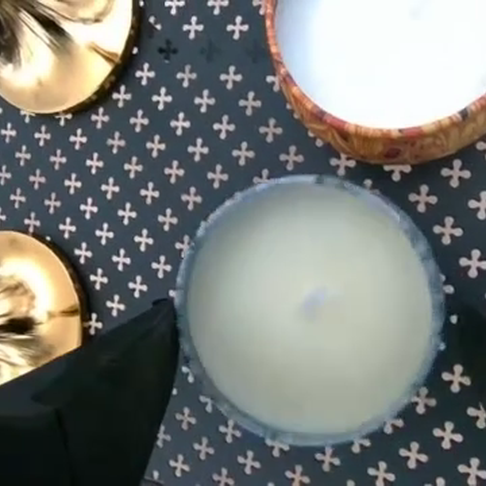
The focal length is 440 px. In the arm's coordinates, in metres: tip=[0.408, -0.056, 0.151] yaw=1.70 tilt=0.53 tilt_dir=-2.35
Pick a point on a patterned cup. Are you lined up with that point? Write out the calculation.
Patterned cup: pixel (398, 108)
Going straight down, the gripper lands at: (324, 324)
Offset right in the image ~ 0.020 m
Offset up in the image ~ 0.047 m
Image right, in the arm's axes = (cos(yaw), sin(yaw)) = (cos(1.70), sin(1.70)) = (-0.129, 0.992)
Image up, in the arm's axes = (-sin(yaw), cos(yaw)) = (-0.992, -0.129)
Move = offset right * image right + offset up * image up = 0.020 * (-0.129, 0.992) + 0.047 * (-0.992, -0.129) = (-0.049, 0.014) m
Target = tip + move = (0.408, -0.056) + (-0.049, 0.014) = (0.359, -0.042) m
Length of the move = sqrt((-0.049)**2 + 0.014**2) = 0.051 m
Lined up (within 0.02 m)? 0.051 >= 0.02, so no
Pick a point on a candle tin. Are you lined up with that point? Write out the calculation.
Candle tin: pixel (288, 438)
Going straight down, the gripper lands at: (324, 324)
Offset right in the image ~ -0.003 m
Offset up in the image ~ -0.022 m
Image right, in the arm's axes = (cos(yaw), sin(yaw)) = (cos(1.70), sin(1.70)) = (-0.129, 0.992)
Image up, in the arm's axes = (-sin(yaw), cos(yaw)) = (-0.992, -0.129)
Move = offset right * image right + offset up * image up = -0.003 * (-0.129, 0.992) + (-0.022) * (-0.992, -0.129) = (0.022, 0.000) m
Target = tip + move = (0.408, -0.056) + (0.022, 0.000) = (0.430, -0.056) m
Length of the move = sqrt(0.022**2 + 0.000**2) = 0.022 m
Lined up (within 0.02 m)? 0.022 >= 0.02, so no
